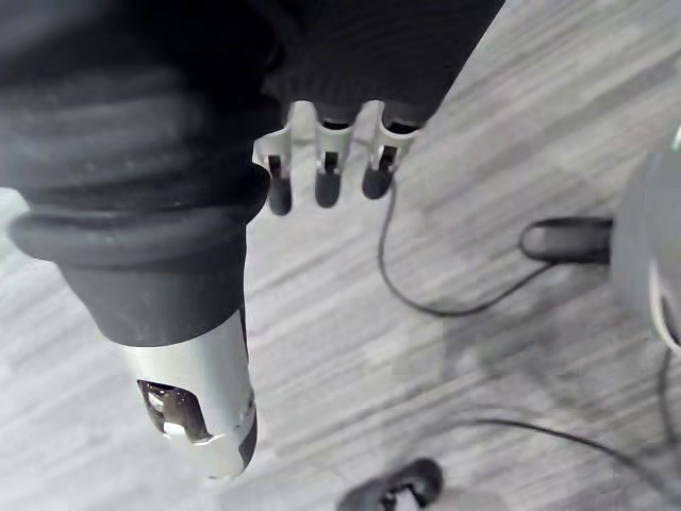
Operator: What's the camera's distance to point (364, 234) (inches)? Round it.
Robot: 24
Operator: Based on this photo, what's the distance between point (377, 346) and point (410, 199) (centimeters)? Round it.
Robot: 28
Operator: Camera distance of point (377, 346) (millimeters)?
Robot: 577
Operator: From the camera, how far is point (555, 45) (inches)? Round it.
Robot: 24
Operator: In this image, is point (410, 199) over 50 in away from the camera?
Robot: nope
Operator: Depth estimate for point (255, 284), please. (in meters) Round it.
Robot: 0.65
